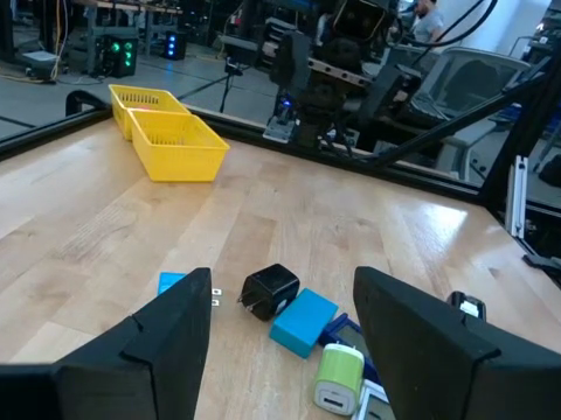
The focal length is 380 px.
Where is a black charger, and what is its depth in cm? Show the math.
Pixel: (272, 284)
Opposite edges: (249, 310), (288, 271)
Span in pixels = √((288 - 249)² + (310 - 271)²) = 55 px
Physical span ≈ 4.8 cm
Distance = focal length × physical span / span in pixels = 380 × 4.8 / 55 = 33.2 cm
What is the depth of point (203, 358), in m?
0.094
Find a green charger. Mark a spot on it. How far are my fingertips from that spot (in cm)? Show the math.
Where the fingertips would meet: at (281, 280), depth ≈ 11.0 cm
Green charger: at (338, 386), depth ≈ 24.4 cm
Forward = object depth - fingertip depth = 24.4 - 11.0 = 13.4 cm
Right of the fingertips ≈ 5.0 cm
Down from the fingertips ≈ 9.3 cm
Distance = √(forward² + right² + down²) = √(13.4² + 5.0² + 9.3²) = 17.1 cm
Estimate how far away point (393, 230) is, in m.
0.526
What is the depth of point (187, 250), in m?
0.386
